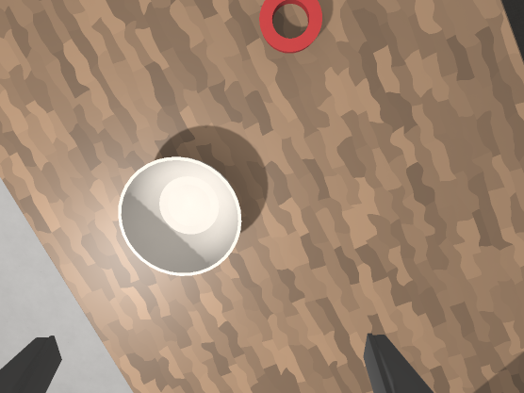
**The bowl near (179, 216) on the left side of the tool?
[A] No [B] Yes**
[B]

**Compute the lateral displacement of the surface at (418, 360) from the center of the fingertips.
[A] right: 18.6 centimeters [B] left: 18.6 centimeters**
[A]

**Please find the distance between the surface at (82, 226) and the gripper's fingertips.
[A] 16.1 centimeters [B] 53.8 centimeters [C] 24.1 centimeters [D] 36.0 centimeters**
[D]

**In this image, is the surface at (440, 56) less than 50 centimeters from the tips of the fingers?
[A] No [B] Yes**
[B]

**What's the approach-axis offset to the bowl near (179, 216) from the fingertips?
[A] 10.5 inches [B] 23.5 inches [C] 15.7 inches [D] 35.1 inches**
[A]

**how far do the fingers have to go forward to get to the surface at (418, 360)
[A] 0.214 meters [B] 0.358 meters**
[A]

